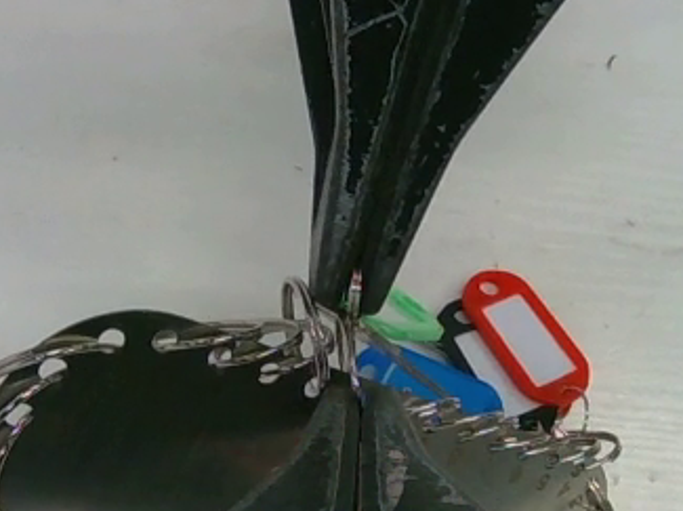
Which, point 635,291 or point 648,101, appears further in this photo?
point 648,101

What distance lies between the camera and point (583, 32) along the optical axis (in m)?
0.29

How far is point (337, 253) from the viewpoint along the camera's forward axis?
138 millimetres

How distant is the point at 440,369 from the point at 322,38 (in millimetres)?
105

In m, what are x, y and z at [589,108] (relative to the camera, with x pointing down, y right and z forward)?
(-0.049, 0.084, 0.275)

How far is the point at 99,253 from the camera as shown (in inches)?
10.32

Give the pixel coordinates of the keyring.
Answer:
(110, 427)

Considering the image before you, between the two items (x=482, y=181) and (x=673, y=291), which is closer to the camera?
(x=673, y=291)

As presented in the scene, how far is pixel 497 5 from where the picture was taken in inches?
4.28

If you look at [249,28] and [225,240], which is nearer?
[225,240]

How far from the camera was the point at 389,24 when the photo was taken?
112 millimetres

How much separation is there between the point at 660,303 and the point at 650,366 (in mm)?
21

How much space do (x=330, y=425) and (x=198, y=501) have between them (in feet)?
0.10

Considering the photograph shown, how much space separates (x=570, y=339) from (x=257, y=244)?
10.0 cm

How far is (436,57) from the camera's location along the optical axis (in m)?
0.11

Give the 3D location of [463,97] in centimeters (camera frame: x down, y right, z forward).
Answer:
(-2.2, 1.8, 11.8)

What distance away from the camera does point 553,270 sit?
0.25 meters

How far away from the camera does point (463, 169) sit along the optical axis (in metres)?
0.27
